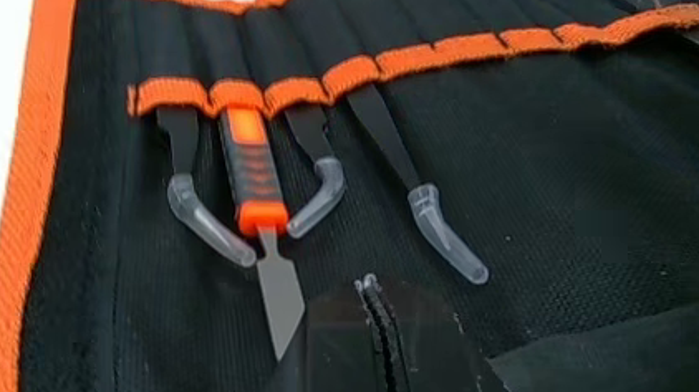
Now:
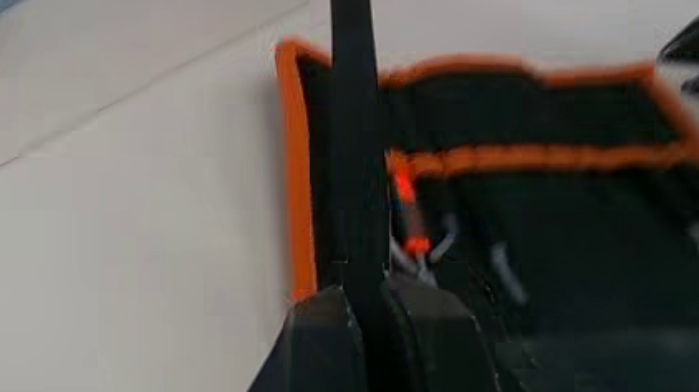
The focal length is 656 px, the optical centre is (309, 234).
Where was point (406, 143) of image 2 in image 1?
[262, 72]
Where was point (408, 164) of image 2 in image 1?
[260, 95]
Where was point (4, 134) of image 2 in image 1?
out of view
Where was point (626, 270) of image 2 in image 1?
[689, 191]
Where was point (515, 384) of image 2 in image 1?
on the gripper
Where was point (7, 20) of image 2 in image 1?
out of view
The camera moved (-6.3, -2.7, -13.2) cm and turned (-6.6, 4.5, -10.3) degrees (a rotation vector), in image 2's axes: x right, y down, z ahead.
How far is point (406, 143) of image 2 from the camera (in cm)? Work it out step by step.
Same point in image 1: (262, 72)
Lens distortion: small
Corrected for the turn = (262, 72) rotated by (6.6, -4.5, 10.3) degrees = (245, -23)
Disparity in y = -23 − 143 = -166 px
Pixels from centre = -23 − 234 = -257 px
Depth = (focal length × move down − pixels from centre × move ahead) / disparity = (656 × (-2.7) − (-257) × (-13.2)) / (-166) = (-1771.2 − 3392.4) / (-166) = -5163.6 / (-166) = 31.1 cm
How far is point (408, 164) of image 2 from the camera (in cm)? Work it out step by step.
Same point in image 1: (260, 95)
Lens distortion: small
Corrected for the turn = (260, 95) rotated by (6.6, -4.5, 10.3) degrees = (239, 1)
Disparity in x = 239 − 408 = -169 px
Pixels from centre = 239 − 309 = -70 px
Depth = (focal length × move right − pixels from centre × move ahead) / disparity = (656 × (-6.3) − (-70) × (-13.2)) / (-169) = (-4132.8 − 924) / (-169) = -5056.8 / (-169) = 29.9 cm
